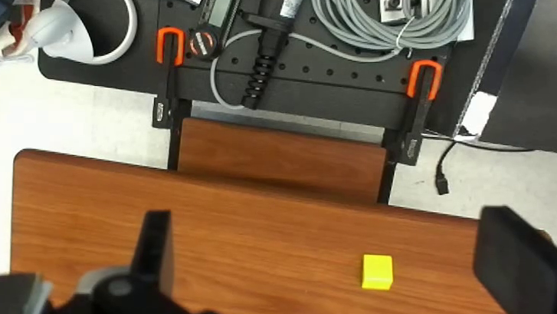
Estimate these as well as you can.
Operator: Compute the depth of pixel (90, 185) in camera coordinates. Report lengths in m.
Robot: Its depth is about 0.634 m.
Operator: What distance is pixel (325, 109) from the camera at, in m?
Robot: Roughly 0.607 m from the viewpoint.
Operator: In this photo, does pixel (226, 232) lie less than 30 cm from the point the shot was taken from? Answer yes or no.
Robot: no
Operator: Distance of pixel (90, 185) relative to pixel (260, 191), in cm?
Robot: It's about 19.7 cm.
